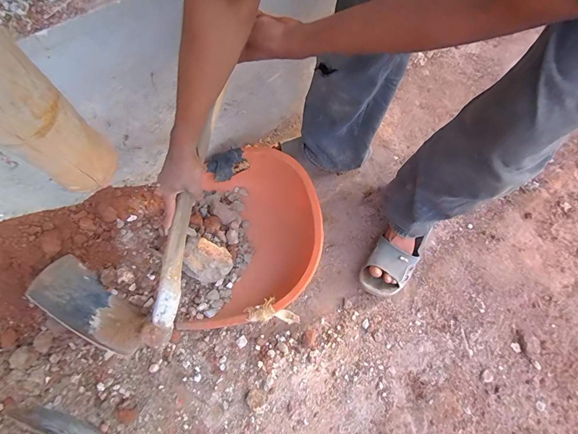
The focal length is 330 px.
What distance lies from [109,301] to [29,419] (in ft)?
0.768

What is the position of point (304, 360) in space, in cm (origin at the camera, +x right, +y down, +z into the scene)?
(3.5, 33.3, 76.6)

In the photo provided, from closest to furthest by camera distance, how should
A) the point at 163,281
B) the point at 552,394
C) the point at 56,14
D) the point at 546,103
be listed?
1. the point at 546,103
2. the point at 56,14
3. the point at 163,281
4. the point at 552,394

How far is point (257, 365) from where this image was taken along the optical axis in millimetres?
764

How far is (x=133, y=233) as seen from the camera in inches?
31.30

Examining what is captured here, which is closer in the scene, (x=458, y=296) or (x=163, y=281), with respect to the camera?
(x=163, y=281)

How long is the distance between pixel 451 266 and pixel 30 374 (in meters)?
1.019

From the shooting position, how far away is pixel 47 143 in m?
0.274

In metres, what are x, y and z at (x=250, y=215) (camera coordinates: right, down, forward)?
(-0.102, -0.005, 0.888)

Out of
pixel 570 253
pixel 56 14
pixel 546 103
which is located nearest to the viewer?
pixel 546 103

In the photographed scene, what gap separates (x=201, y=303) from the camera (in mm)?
791

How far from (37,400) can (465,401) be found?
95.3 cm

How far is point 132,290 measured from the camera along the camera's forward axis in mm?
750

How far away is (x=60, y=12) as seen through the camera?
0.483 meters

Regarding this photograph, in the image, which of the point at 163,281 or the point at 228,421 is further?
the point at 228,421

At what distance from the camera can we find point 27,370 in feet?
2.416

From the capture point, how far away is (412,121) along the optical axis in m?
0.964

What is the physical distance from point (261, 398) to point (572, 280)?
789mm

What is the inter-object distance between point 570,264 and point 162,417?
3.405 ft

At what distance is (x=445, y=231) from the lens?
0.877 meters

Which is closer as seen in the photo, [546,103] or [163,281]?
[546,103]

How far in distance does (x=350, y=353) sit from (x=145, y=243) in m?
0.555

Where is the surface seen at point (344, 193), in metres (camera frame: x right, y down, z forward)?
(0.155, -0.064, 0.923)
